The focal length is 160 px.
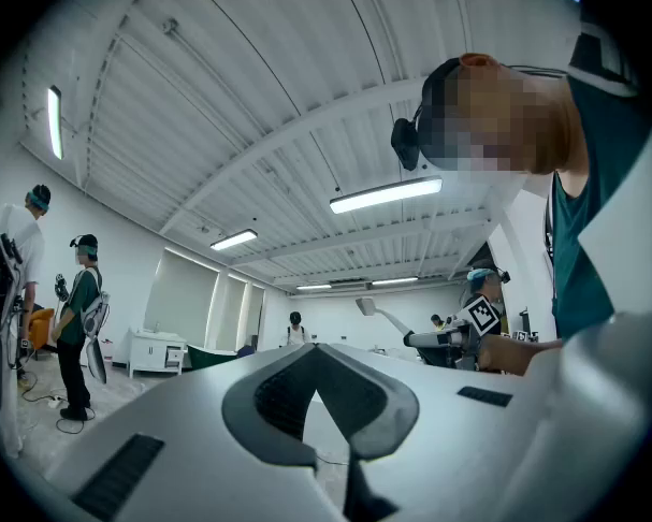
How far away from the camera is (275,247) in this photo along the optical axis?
3.267 m

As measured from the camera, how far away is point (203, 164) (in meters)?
1.386

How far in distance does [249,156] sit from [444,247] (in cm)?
382.5

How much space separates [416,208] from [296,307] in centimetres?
504.9

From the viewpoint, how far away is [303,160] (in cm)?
148.4

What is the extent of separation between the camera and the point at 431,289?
4.464m

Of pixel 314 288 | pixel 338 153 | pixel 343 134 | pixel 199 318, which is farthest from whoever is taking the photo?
pixel 314 288

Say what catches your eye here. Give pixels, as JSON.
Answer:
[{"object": "squeegee", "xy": [372, 307]}]

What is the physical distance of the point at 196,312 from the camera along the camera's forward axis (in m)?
3.049

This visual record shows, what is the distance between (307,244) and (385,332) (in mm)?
3633

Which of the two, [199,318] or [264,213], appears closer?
[264,213]

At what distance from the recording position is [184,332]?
8.771 ft

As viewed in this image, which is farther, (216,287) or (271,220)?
(216,287)

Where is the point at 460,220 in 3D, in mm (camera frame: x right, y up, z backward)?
(2043, 608, -2041)

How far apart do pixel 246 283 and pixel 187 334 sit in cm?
222.6

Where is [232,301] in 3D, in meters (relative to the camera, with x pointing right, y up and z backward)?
(-2.622, -1.143, -4.082)

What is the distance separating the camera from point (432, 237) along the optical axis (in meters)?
2.773

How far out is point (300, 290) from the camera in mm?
5567
